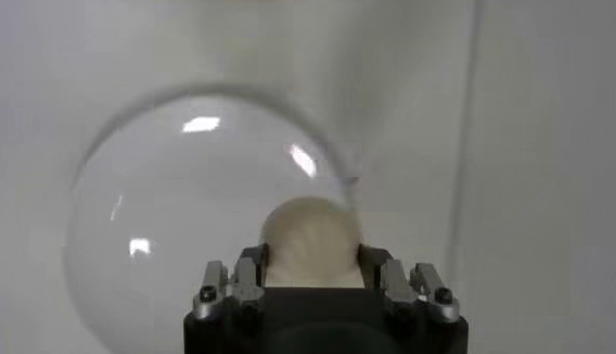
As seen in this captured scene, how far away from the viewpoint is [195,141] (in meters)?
0.39

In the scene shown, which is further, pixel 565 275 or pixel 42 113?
pixel 565 275

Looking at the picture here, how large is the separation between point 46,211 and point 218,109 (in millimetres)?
216

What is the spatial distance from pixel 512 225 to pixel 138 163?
49.5cm

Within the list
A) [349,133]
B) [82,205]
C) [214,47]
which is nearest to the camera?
[82,205]

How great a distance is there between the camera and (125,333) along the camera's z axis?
371 mm

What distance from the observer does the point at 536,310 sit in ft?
1.71

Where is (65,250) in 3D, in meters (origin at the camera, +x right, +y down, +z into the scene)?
(-0.250, 0.075, 0.356)

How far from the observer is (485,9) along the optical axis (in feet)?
1.58

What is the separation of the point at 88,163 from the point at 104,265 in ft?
0.36

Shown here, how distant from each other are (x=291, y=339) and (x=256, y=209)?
29.5cm

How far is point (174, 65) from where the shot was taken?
15.62 inches

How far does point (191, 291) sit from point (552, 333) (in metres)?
0.51

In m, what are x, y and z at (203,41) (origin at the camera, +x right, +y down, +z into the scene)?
(-0.121, -0.156, 0.403)

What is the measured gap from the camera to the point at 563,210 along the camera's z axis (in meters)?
0.52

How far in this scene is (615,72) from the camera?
1.750ft

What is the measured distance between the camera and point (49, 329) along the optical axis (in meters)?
0.38

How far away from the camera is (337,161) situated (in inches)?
17.61

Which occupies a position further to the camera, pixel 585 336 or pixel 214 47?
pixel 585 336

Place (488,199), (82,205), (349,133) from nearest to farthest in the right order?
(82,205) → (349,133) → (488,199)

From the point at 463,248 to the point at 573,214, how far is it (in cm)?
18.4

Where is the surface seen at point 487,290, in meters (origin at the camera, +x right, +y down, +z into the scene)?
(0.249, 0.157, 0.501)

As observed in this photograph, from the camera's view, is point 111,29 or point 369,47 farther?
point 369,47
